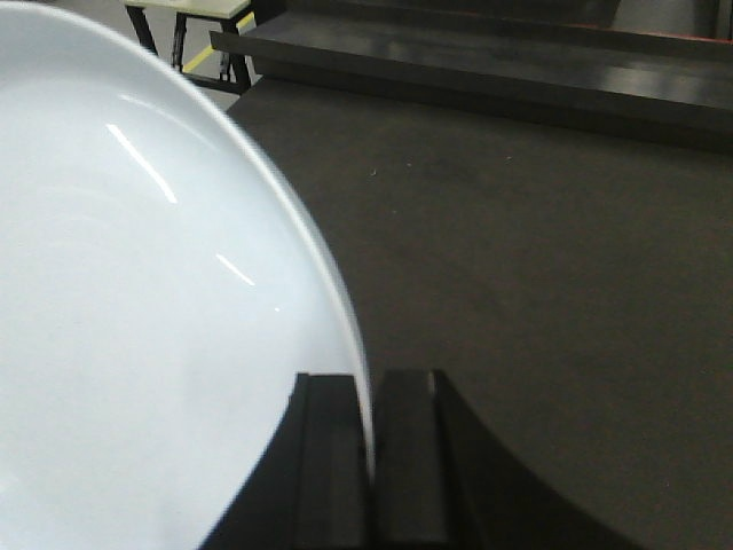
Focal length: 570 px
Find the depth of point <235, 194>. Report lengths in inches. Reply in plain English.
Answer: From the lens, point <235, 194> is about 5.3 in away.
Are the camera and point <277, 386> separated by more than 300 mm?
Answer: No
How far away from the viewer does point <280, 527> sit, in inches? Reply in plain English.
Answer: Point <280, 527> sits 2.8 in from the camera.
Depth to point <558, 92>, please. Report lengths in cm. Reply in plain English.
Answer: Along the camera's viewing axis, point <558, 92> is 87.4 cm out.
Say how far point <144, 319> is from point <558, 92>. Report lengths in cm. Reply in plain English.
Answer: A straight line from point <144, 319> to point <558, 92> would be 85.3 cm long.
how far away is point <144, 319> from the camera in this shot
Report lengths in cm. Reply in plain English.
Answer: Point <144, 319> is at a depth of 14.4 cm.
